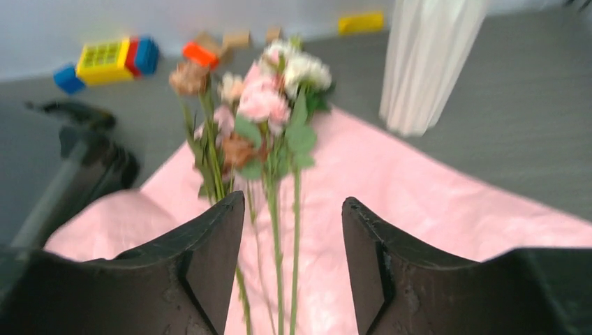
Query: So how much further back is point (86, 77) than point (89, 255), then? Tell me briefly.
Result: Approximately 19.9 centimeters.
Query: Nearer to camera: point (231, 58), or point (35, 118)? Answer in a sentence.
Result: Point (35, 118) sits closer.
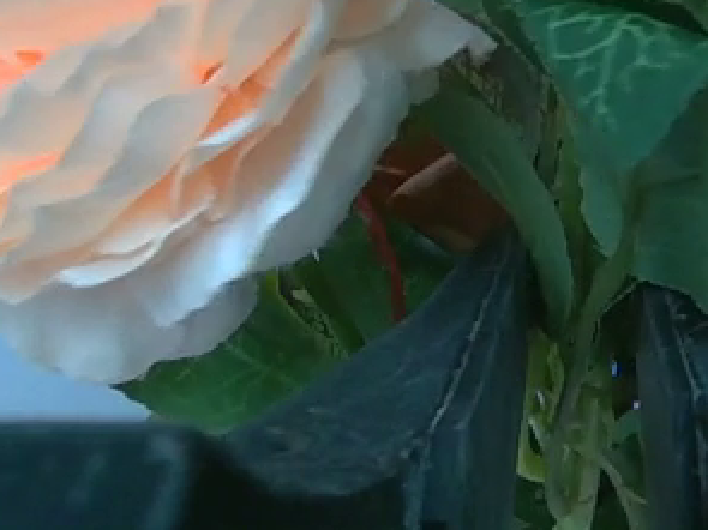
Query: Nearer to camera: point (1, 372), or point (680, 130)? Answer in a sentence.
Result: Point (680, 130) sits closer.
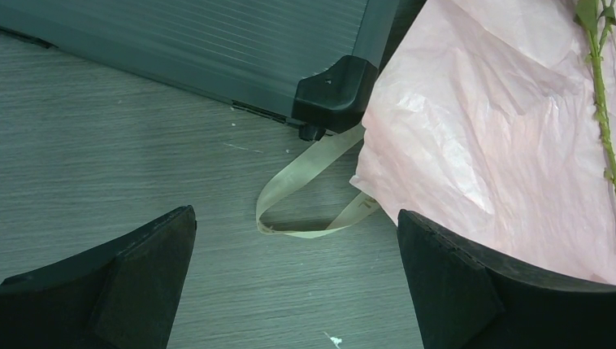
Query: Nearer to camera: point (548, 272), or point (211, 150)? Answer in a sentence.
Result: Point (548, 272) sits closer.
